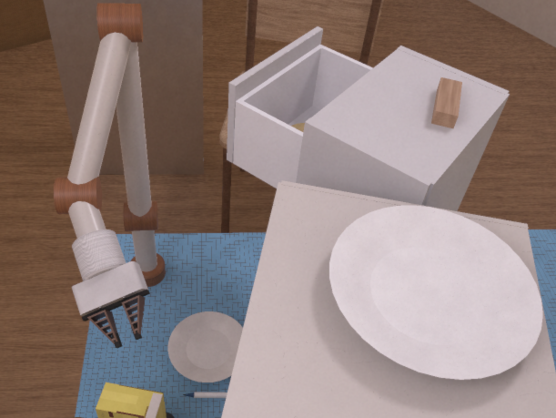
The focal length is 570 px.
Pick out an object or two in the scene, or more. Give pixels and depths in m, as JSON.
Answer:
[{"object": "block", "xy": [447, 103], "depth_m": 0.764}, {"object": "pen", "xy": [207, 394], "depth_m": 0.993}, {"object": "plate", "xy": [436, 292], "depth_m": 0.590}]

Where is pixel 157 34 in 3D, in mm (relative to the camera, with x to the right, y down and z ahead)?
(-382, -556, 1820)

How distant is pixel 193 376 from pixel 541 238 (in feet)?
2.838

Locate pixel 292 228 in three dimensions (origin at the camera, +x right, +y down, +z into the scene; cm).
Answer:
(1.6, 2.1, 64.0)

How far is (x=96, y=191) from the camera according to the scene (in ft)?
2.655

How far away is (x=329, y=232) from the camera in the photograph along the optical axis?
641 millimetres

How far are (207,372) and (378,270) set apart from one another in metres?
0.531

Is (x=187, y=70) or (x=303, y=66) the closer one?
(x=303, y=66)

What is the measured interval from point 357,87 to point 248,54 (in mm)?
1187

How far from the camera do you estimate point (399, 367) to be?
20.91 inches

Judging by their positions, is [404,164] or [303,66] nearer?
[404,164]

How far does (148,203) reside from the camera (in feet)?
3.334

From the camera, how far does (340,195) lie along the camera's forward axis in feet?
2.244

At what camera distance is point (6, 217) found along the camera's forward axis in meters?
2.033

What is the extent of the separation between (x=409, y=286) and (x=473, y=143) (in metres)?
0.282

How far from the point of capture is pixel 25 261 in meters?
1.906

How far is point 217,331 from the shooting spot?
3.574 ft

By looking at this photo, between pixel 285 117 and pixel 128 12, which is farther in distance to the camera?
pixel 285 117
